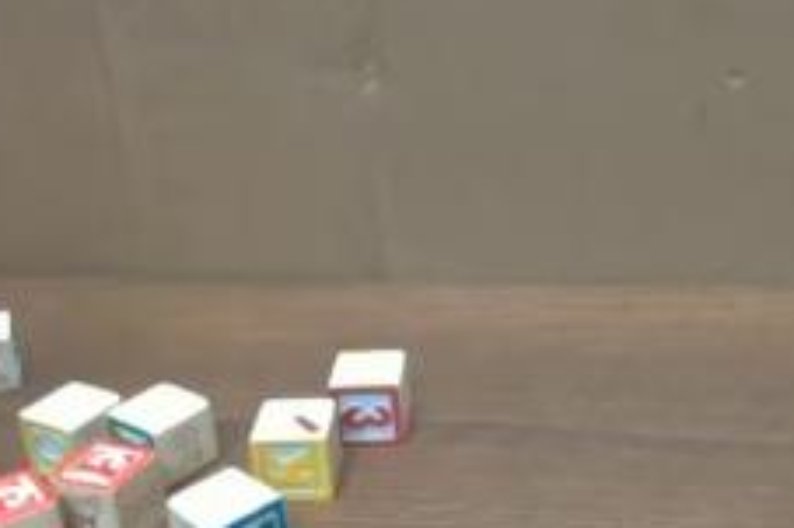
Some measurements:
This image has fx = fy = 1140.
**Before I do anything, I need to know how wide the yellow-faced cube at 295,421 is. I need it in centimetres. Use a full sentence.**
The real-world width of the yellow-faced cube at 295,421 is close to 3.5 centimetres.

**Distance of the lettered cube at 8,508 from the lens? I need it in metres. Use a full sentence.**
In camera coordinates, the lettered cube at 8,508 has a depth of 0.404 metres.

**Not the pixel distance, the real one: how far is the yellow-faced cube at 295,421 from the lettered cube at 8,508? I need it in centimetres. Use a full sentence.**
Measured in 3D, the distance from the yellow-faced cube at 295,421 to the lettered cube at 8,508 is 10.9 centimetres.

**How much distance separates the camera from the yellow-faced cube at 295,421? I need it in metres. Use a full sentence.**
The camera is separated from the yellow-faced cube at 295,421 by 0.450 metres.

